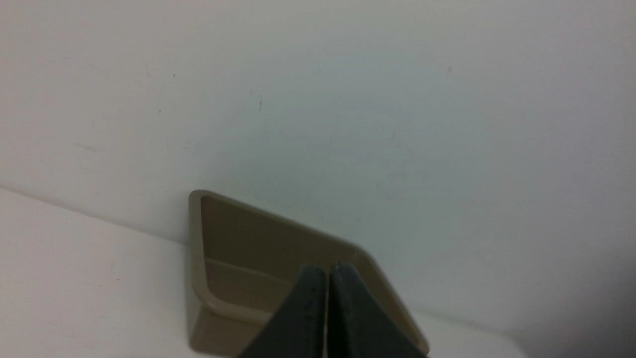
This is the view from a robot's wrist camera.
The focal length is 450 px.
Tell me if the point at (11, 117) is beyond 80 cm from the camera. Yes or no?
no
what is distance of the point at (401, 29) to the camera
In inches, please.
approx. 21.6 in
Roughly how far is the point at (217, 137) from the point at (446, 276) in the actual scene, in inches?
approx. 19.7 in
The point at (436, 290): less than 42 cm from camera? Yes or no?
no
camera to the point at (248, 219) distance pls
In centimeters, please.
approx. 61.0 cm
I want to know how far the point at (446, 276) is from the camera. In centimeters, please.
approx. 82.1 cm
